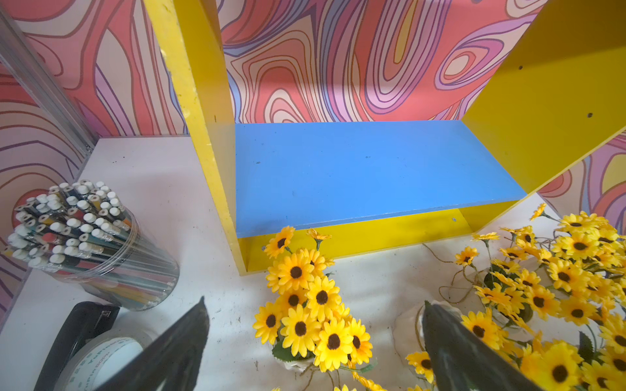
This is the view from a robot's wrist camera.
If the end effector travels 200 millimetres straight along where it's pointed, does it stop short of the tape roll @ (116, 346)?
no
What left/right and up/down correction puts the tape roll @ (116, 346) dead ahead of the jaws, in millimetres?
left: 257 millimetres; down: 208 millimetres
